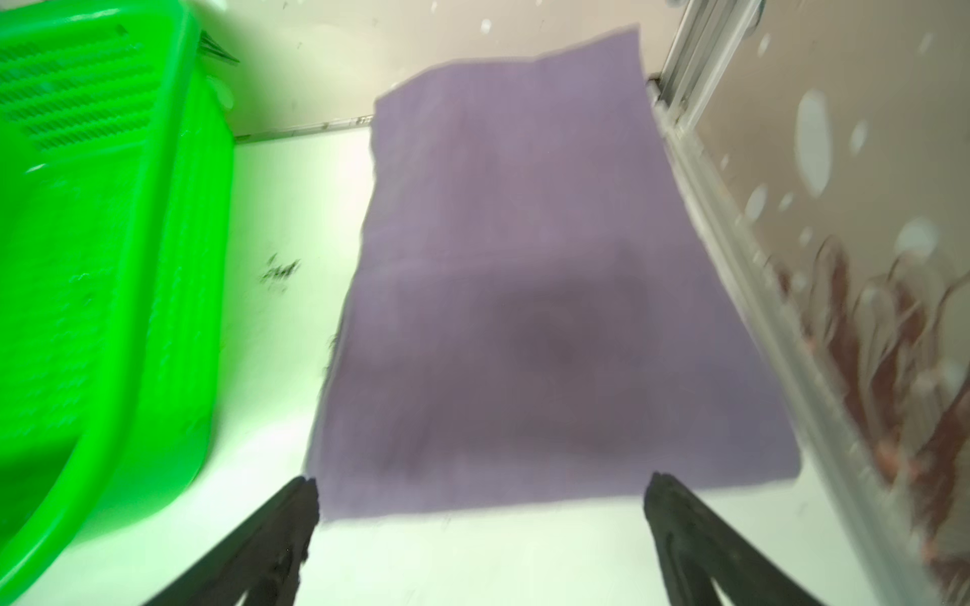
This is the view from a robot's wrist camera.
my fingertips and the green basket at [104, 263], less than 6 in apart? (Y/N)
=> N.
